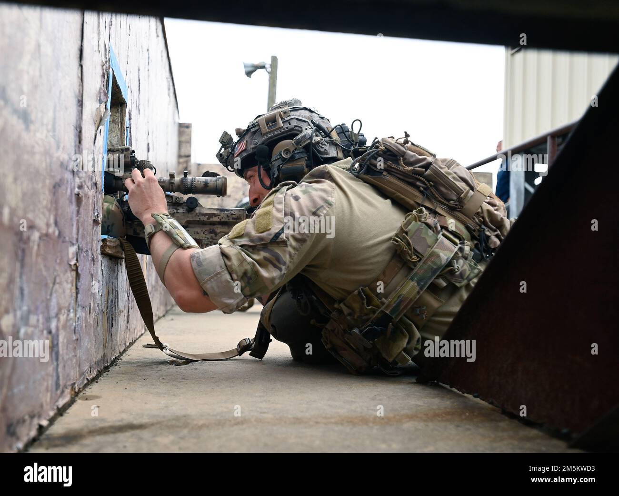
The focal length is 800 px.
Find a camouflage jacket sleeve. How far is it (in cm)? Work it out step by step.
Location: (268, 245)
Endpoints: (207, 294), (334, 190)
Apparent span = √((334 - 207)² + (294 - 190)²) = 164 px
Physical span ≈ 36.9 cm
Distance = focal length × physical span / apparent span = 800 × 36.9 / 164 = 180.0 cm
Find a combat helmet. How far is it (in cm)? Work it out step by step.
Location: (288, 143)
Endpoints: (216, 154), (361, 133)
Apparent span = √((361 - 216)² + (154 - 133)²) = 147 px
Physical span ≈ 40.2 cm
Distance = focal length × physical span / apparent span = 800 × 40.2 / 147 = 218.8 cm
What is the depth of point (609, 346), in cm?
138.5
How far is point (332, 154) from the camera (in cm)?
219.6
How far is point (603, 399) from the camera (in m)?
1.376
